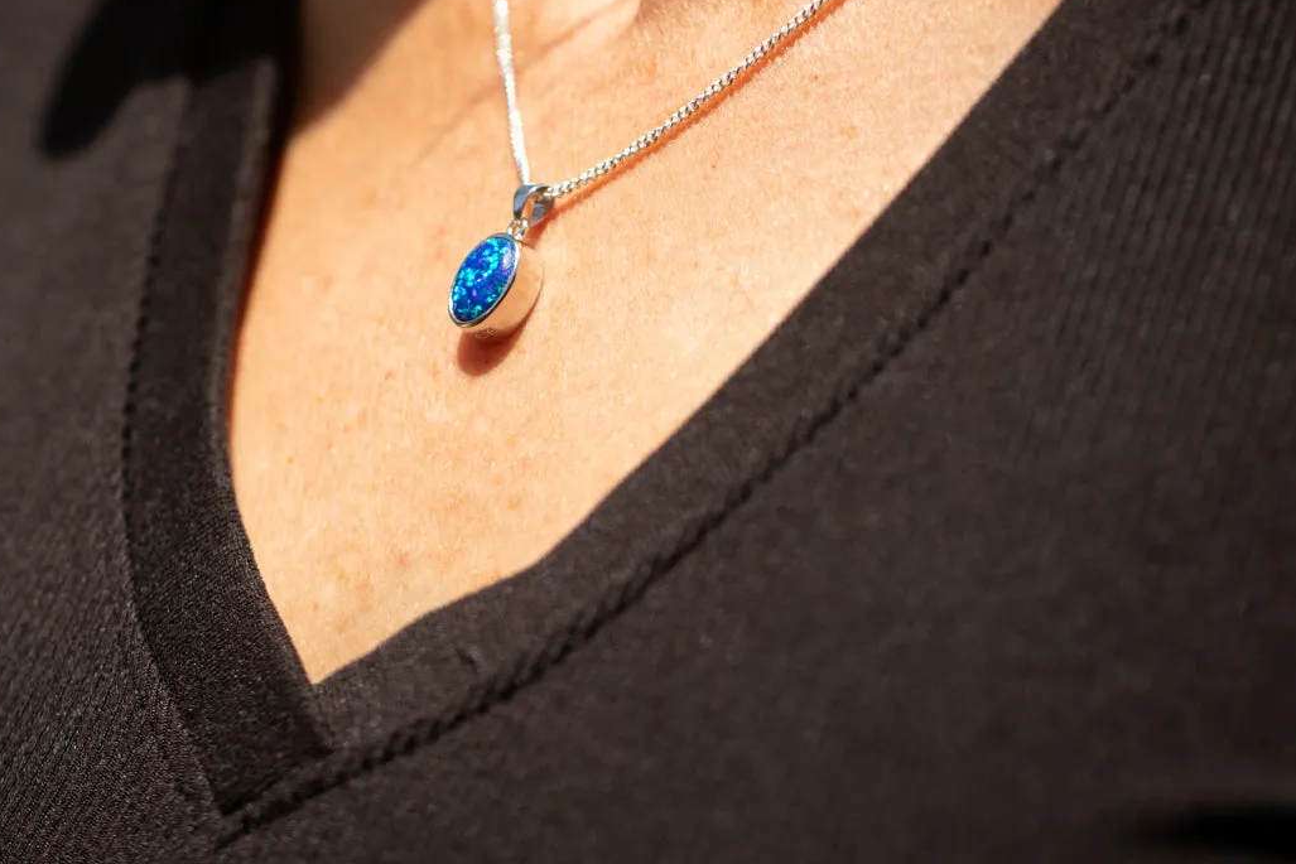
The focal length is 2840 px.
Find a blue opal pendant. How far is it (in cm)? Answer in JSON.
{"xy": [501, 274], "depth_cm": 35.5}
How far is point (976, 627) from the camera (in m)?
0.303
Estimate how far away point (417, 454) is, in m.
0.352
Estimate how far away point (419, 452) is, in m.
0.352
